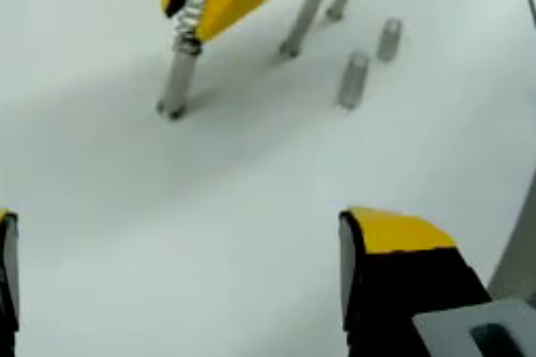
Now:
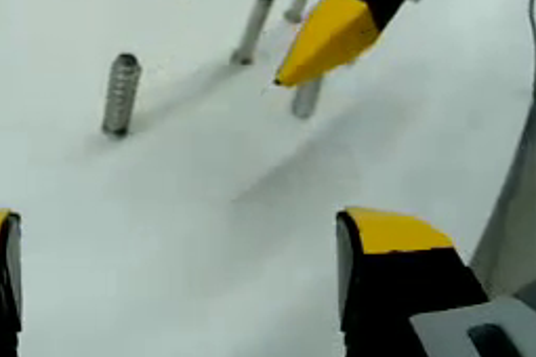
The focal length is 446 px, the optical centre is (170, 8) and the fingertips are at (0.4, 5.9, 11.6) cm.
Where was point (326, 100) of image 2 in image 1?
[362, 98]
